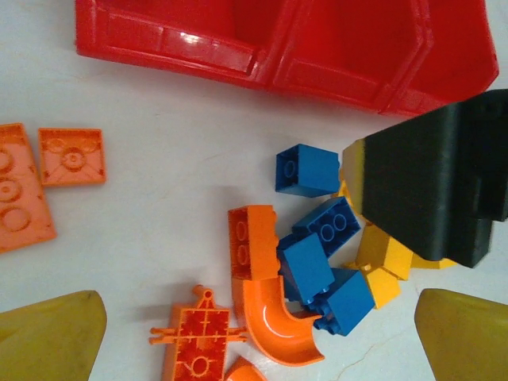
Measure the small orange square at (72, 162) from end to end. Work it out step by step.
True size ≈ 3.2 cm
Opposite edges: (72, 128), (72, 184)
Apparent size = 184 − 128 = 56 px
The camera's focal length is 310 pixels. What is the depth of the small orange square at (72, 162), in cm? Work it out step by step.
Depth = focal length × true size / apparent size = 310 × 3.2 / 56 = 17.7 cm
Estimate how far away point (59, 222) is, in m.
0.176
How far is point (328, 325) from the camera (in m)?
0.226
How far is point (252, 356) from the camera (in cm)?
21.8
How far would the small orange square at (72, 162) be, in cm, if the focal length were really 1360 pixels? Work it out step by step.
Depth = focal length × true size / apparent size = 1360 × 3.2 / 56 = 77.7 cm
